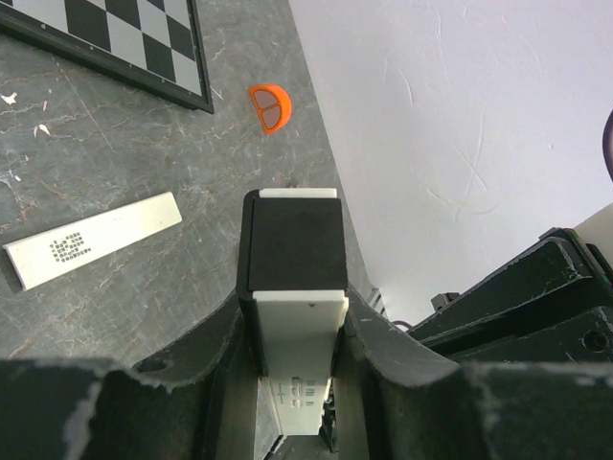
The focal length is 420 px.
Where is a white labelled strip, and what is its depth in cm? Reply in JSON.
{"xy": [48, 254], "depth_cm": 25.3}
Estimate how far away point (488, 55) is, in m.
0.71
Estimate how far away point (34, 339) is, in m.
0.24
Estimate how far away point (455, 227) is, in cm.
78.8
